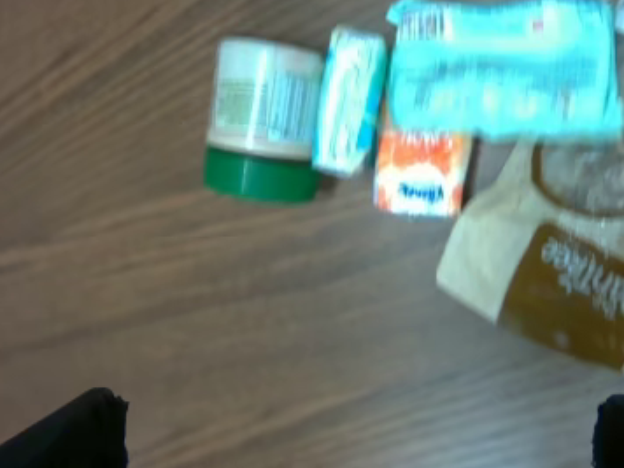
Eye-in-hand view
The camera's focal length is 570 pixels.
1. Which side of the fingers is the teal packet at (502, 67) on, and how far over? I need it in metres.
Approximately 0.063 m to the right.
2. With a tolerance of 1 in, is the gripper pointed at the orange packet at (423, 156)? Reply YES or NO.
NO
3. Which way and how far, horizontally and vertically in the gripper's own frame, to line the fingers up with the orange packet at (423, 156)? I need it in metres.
The gripper should go 0.026 m to the right and 0.031 m down.
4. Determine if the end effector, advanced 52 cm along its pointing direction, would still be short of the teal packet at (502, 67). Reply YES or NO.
NO
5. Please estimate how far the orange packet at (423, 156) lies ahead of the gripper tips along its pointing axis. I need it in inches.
About 9.0 in, forward only.
